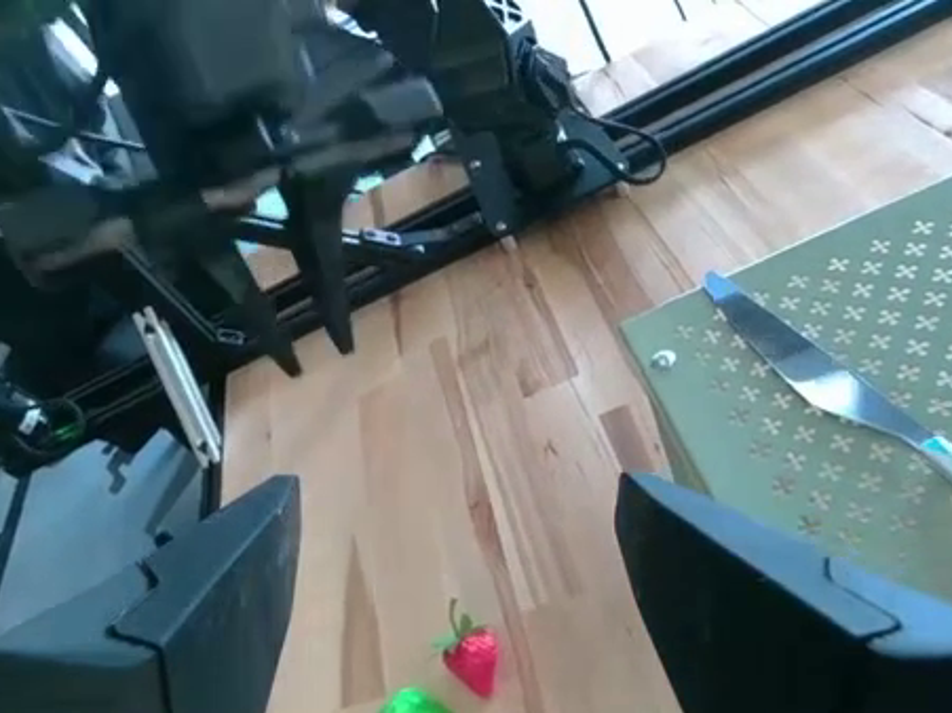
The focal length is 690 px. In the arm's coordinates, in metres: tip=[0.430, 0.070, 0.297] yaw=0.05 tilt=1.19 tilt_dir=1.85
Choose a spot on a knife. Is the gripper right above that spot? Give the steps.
Knife: at (822, 380)
Going straight down, the gripper lands: below the picture
Error right in the picture ~ 0.079 m
Error up in the picture ~ 0.107 m
Picture right, in the arm's axes = (cos(yaw), sin(yaw)) = (cos(0.05), sin(0.05)) = (0.999, 0.050)
Picture up, in the arm's axes = (-sin(yaw), cos(yaw)) = (-0.050, 0.999)
Move = error right * picture right + error up * picture up = 0.079 * (0.999, 0.050) + 0.107 * (-0.050, 0.999) = (0.074, 0.111) m
Goal = tip + move = (0.430, 0.070) + (0.074, 0.111) = (0.504, 0.181) m
Distance to move = sqrt(0.074**2 + 0.111**2) = 0.133 m
Lined up (within 0.02 m)? 0.133 >= 0.02, so no
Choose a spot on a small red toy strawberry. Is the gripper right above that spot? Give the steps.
Small red toy strawberry: at (469, 650)
Going straight down, the gripper lands: below the picture
Error right in the picture ~ -0.119 m
Error up in the picture ~ 0.092 m
Picture right, in the arm's axes = (cos(yaw), sin(yaw)) = (cos(0.05), sin(0.05)) = (0.999, 0.050)
Picture up, in the arm's axes = (-sin(yaw), cos(yaw)) = (-0.050, 0.999)
Move = error right * picture right + error up * picture up = -0.119 * (0.999, 0.050) + 0.092 * (-0.050, 0.999) = (-0.123, 0.086) m
Goal = tip + move = (0.430, 0.070) + (-0.123, 0.086) = (0.307, 0.156) m
Distance to move = sqrt((-0.123)**2 + 0.086**2) = 0.150 m
Lined up (within 0.02 m)? 0.150 >= 0.02, so no
